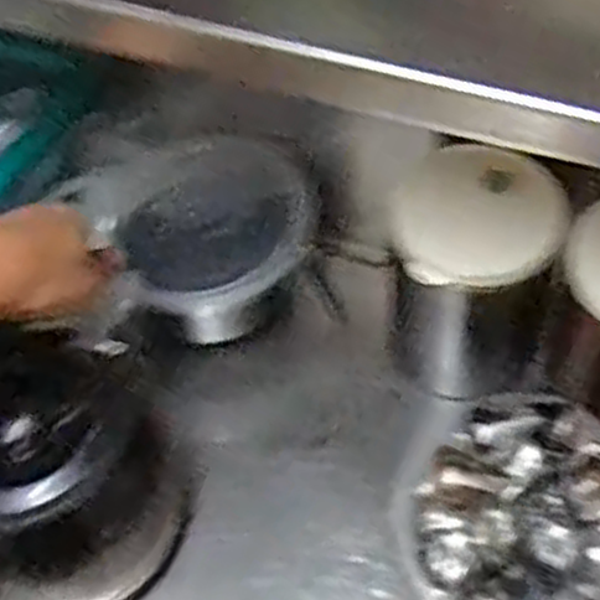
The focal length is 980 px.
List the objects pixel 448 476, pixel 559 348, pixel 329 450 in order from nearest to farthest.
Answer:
1. pixel 448 476
2. pixel 559 348
3. pixel 329 450

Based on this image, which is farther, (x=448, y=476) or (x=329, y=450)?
(x=329, y=450)

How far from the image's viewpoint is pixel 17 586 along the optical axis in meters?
0.571

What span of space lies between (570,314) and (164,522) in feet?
0.875

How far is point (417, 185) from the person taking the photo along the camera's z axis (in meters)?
0.597

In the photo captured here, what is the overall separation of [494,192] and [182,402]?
25.1 cm

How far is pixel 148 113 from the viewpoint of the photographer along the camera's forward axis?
0.696 metres

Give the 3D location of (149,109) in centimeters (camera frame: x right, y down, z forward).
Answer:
(-10.7, -13.6, 69.5)

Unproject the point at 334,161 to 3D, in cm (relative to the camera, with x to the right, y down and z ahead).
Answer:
(2.2, -9.0, 63.0)

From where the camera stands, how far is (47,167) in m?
0.689

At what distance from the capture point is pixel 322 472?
63.7cm

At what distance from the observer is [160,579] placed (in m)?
0.603

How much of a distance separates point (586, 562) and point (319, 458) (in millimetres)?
187

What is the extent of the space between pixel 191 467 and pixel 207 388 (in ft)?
0.274

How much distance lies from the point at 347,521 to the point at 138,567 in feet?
0.409

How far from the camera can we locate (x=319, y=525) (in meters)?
0.618

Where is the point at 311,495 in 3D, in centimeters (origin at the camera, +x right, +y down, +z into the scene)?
(0.8, 12.0, 63.0)

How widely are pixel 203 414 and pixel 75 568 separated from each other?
12.9 centimetres

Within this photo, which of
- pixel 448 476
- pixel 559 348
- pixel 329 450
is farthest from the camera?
pixel 329 450

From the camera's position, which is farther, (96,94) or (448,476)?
(96,94)

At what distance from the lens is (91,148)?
0.695 m

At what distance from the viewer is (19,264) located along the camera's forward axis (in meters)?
0.459

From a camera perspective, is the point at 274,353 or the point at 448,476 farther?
the point at 274,353
